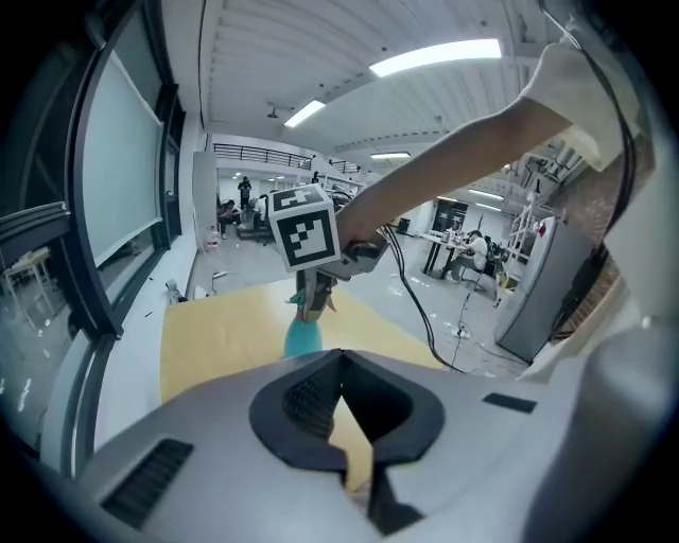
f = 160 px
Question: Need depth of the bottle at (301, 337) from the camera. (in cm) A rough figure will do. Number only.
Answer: 29

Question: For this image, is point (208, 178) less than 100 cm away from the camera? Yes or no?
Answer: No

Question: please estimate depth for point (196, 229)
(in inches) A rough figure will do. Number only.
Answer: 92

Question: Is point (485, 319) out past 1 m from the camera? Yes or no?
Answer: Yes

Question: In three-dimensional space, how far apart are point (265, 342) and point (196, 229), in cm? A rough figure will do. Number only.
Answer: 328

